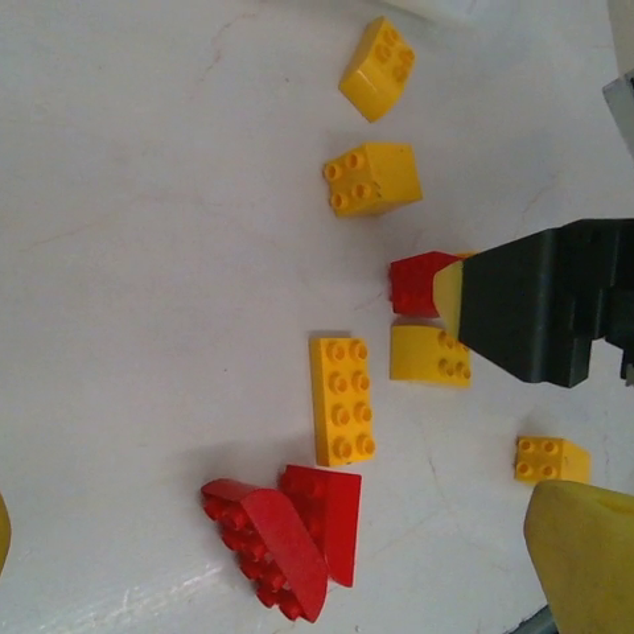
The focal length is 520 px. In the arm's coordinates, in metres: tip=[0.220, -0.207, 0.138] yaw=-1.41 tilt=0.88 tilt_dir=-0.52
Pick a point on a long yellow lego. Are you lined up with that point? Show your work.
Long yellow lego: pixel (340, 359)
Where the gripper would land if lowered straight down: (63, 464)
Offset right in the picture ~ 0.128 m
Offset up in the picture ~ 0.044 m
Picture right, in the arm's axes = (cos(yaw), sin(yaw)) = (cos(-1.41), sin(-1.41)) = (0.160, -0.987)
Picture up, in the arm's axes = (-sin(yaw), cos(yaw)) = (0.987, 0.160)
Move = offset right * picture right + offset up * picture up = 0.128 * (0.160, -0.987) + 0.044 * (0.987, 0.160) = (0.064, -0.119) m
New position = tip + move = (0.220, -0.207) + (0.064, -0.119) = (0.284, -0.326) m
Distance to move = sqrt(0.064**2 + (-0.119)**2) = 0.135 m
Lined up (within 0.02 m)? 0.135 >= 0.02, so no
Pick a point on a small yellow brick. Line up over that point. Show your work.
Small yellow brick: pixel (428, 355)
Where the gripper would land if lowered straight down: (63, 464)
Offset right in the picture ~ 0.191 m
Offset up in the picture ~ 0.050 m
Picture right, in the arm's axes = (cos(yaw), sin(yaw)) = (cos(-1.41), sin(-1.41)) = (0.160, -0.987)
Picture up, in the arm's axes = (-sin(yaw), cos(yaw)) = (0.987, 0.160)
Move = offset right * picture right + offset up * picture up = 0.191 * (0.160, -0.987) + 0.050 * (0.987, 0.160) = (0.080, -0.181) m
New position = tip + move = (0.220, -0.207) + (0.080, -0.181) = (0.300, -0.388) m
Distance to move = sqrt(0.080**2 + (-0.181)**2) = 0.198 m
Lined up to begin with (within 0.02 m)? 0.198 >= 0.02, so no
